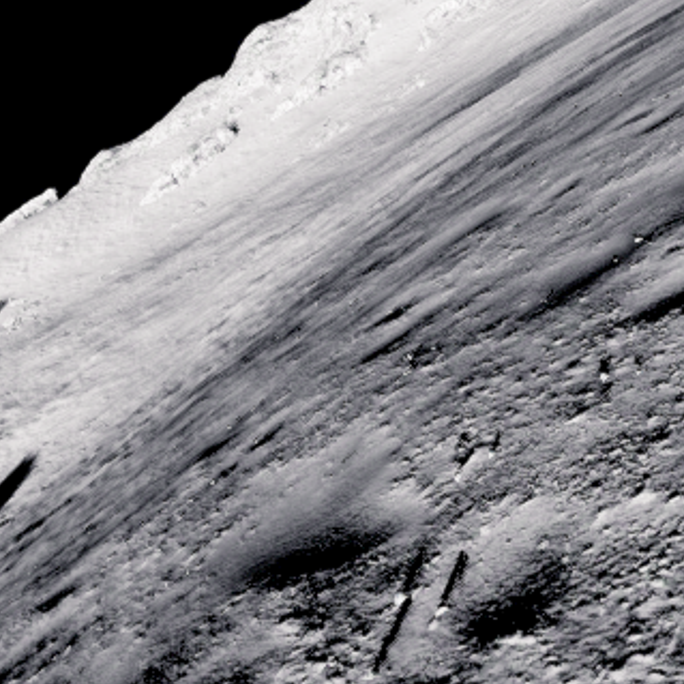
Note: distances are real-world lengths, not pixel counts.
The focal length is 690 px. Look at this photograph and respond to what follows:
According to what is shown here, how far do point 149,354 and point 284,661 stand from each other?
31.6 metres

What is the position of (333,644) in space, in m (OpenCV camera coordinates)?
(-0.02, 1.21, 2.82)

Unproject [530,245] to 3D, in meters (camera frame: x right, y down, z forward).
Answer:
(1.81, -0.93, 6.38)

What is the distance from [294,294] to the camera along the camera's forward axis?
18116 millimetres

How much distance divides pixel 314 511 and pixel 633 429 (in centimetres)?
195

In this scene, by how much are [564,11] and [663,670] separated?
51.2 metres

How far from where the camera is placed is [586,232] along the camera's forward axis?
5.64m

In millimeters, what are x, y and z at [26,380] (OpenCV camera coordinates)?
(-19347, 2273, 44011)

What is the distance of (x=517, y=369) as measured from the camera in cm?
391

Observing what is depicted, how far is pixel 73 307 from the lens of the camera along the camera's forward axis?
58.2m

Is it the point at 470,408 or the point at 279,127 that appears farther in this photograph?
the point at 279,127

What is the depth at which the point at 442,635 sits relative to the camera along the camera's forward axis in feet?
8.12

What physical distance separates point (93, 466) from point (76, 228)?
59.0 metres

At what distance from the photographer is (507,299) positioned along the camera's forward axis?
17.5 feet

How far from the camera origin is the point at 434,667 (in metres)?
2.37

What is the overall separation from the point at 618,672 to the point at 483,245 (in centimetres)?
596

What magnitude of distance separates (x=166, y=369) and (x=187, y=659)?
25173mm

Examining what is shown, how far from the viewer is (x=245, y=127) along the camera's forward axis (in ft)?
239

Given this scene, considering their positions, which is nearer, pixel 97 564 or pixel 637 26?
pixel 97 564

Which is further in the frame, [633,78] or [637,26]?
[637,26]

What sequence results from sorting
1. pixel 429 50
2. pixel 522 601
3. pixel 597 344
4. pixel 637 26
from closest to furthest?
1. pixel 522 601
2. pixel 597 344
3. pixel 637 26
4. pixel 429 50

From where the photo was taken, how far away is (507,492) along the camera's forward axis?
2954 millimetres

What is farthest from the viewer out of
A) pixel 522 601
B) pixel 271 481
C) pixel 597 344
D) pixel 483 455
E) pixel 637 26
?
pixel 637 26
